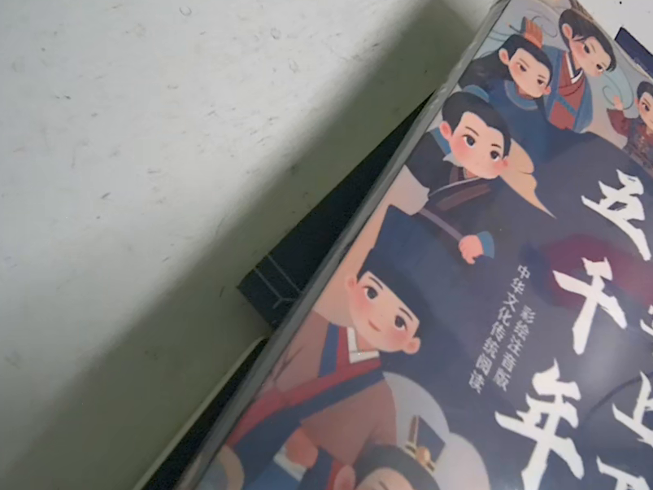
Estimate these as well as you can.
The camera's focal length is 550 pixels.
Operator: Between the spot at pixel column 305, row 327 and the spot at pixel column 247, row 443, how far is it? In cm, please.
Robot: about 2.7 cm
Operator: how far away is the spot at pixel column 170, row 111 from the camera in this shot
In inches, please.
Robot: about 7.0 in
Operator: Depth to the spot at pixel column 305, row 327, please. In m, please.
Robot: about 0.130 m
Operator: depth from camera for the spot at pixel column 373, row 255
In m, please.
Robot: about 0.142 m
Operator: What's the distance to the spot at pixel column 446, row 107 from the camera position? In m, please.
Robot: about 0.166 m
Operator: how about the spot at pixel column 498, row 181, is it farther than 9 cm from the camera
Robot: yes
